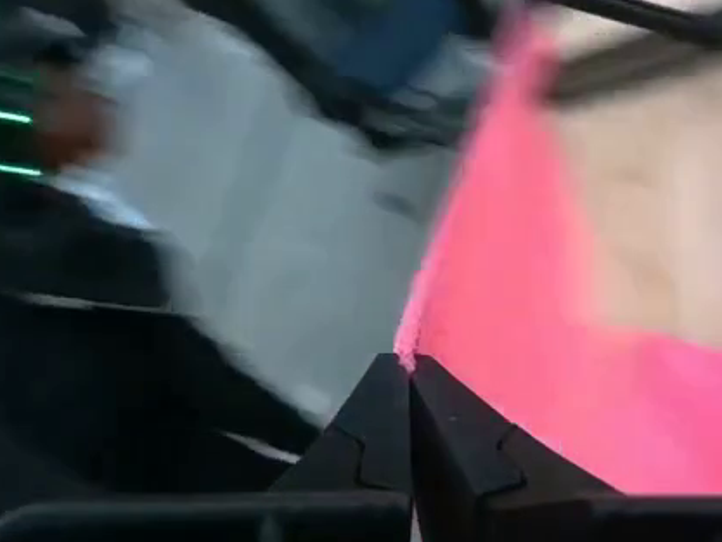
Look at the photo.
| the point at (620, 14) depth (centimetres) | 61.1 |
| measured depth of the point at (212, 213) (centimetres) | 279.2 |
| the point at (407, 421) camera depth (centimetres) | 7.8 |
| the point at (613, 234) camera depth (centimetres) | 62.1 |
